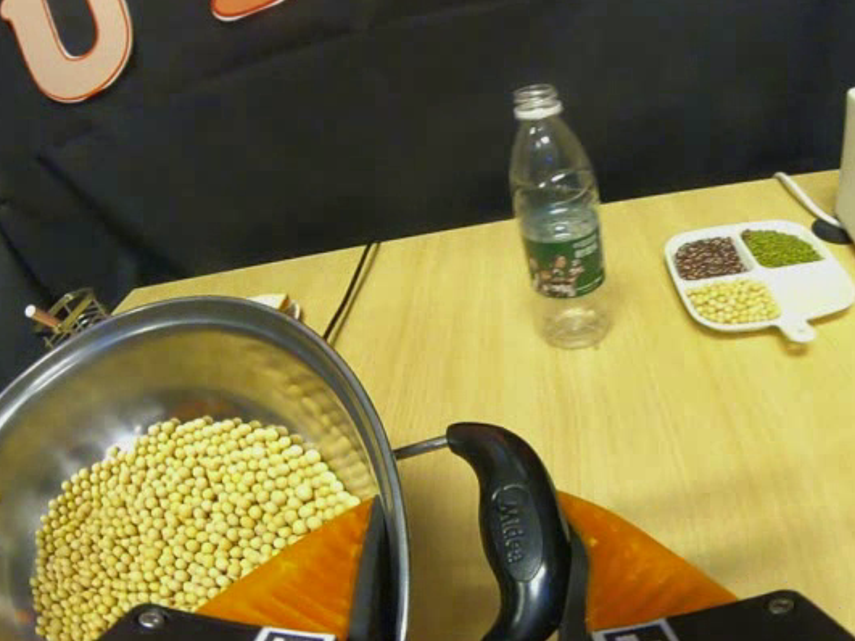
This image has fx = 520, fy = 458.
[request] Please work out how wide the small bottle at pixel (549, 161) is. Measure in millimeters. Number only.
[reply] 58
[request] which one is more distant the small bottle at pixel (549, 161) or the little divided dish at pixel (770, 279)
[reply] little divided dish
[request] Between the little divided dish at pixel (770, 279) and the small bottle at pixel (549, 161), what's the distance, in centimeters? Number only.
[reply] 23.7
